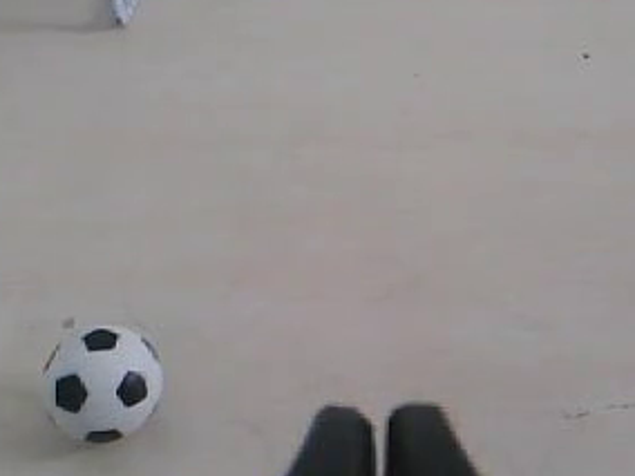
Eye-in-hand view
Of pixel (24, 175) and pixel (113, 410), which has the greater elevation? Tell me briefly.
The one that's higher is pixel (113, 410).

